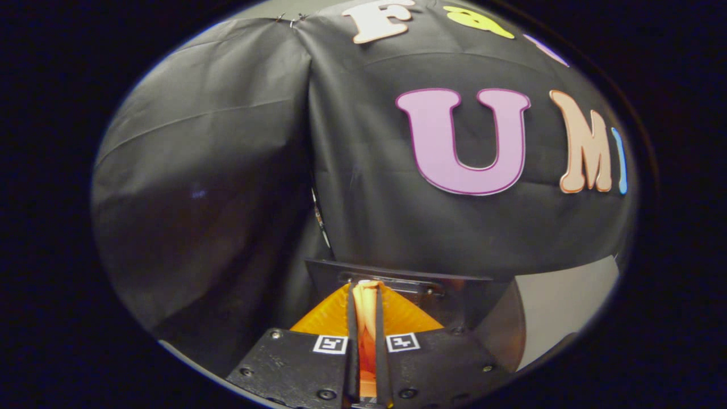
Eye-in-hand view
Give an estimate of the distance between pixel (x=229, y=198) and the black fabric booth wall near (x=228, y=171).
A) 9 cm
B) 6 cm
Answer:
B
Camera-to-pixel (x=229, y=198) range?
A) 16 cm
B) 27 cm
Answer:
B
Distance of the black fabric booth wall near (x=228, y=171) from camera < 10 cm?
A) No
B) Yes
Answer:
A
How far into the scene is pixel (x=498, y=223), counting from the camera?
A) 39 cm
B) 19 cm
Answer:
A
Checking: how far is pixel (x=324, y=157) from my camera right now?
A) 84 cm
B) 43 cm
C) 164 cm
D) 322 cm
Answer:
B
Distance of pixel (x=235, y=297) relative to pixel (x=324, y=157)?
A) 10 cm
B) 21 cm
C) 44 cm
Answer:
C
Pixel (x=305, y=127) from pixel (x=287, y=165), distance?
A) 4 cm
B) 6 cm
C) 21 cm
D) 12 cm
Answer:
D
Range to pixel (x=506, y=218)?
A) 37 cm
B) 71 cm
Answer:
A
